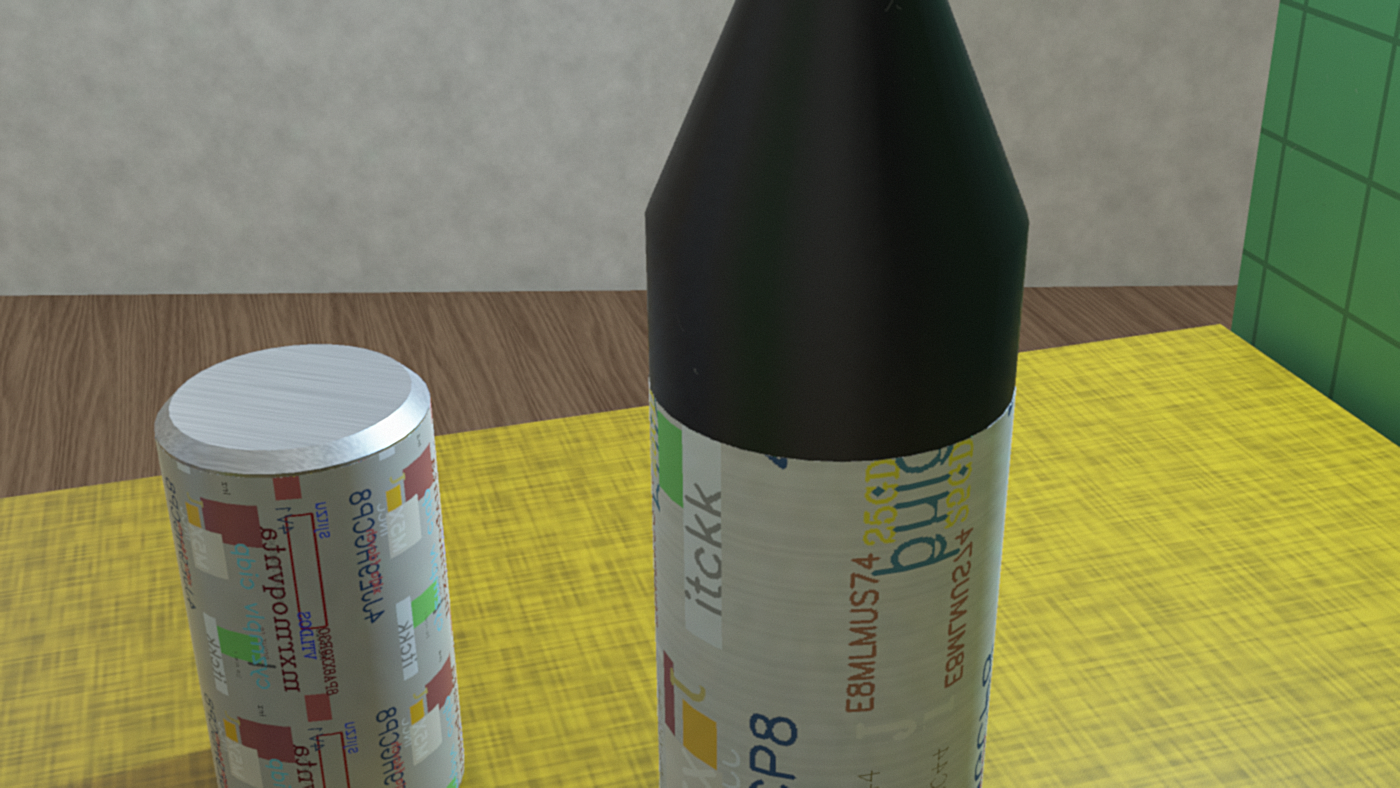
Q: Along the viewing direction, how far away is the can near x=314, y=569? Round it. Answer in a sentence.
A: From the viewpoint of this photo, the can near x=314, y=569 is 15 in away.
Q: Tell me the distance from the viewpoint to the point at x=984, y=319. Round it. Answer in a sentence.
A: The point at x=984, y=319 has a depth from the camera of 12 in.
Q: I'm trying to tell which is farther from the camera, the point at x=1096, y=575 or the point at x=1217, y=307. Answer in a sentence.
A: Measured from the camera, the farther of the point at x=1096, y=575 and the point at x=1217, y=307 is the point at x=1217, y=307.
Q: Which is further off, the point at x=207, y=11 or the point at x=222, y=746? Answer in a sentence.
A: Comparing the point at x=222, y=746 and the point at x=207, y=11, the more distant object is the point at x=207, y=11.
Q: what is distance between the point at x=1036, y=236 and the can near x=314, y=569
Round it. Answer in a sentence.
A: The real-world distance between the point at x=1036, y=236 and the can near x=314, y=569 is approximately 97 in.
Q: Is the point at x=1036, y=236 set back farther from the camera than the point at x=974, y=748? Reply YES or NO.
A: YES.
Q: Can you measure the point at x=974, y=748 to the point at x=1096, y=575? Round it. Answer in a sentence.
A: Between the point at x=974, y=748 and the point at x=1096, y=575, the distance is 8 in.
